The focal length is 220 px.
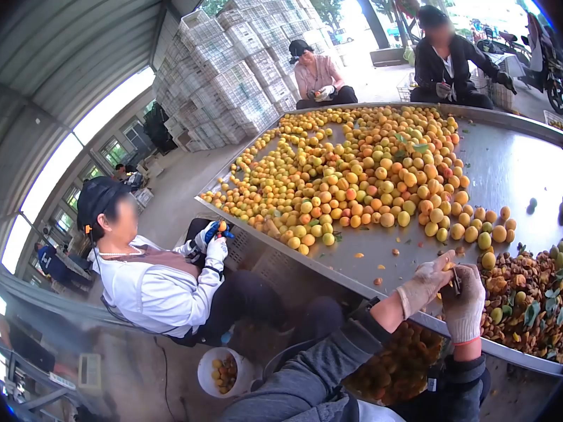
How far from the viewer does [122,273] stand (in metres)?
0.484

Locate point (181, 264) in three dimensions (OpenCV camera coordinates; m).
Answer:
(-0.397, 0.211, 0.774)

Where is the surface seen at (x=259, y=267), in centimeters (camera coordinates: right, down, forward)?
(-10.6, 27.8, 103.0)

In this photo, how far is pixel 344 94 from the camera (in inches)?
57.81

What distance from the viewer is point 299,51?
1333mm

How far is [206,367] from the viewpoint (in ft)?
2.499

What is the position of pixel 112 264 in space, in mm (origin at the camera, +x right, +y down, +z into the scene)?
(-496, 157, 480)

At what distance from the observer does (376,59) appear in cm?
318.5

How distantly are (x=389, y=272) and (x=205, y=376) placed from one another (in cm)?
89.5

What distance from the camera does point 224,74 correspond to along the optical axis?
236.8 centimetres

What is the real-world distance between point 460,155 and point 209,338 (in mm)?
1258

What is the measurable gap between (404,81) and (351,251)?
2153mm

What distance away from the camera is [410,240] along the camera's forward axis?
0.543 m

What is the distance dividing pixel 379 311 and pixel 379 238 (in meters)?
0.364

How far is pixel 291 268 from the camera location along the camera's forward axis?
40.73 inches

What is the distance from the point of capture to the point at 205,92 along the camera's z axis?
8.515ft

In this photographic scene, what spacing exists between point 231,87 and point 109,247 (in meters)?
2.626
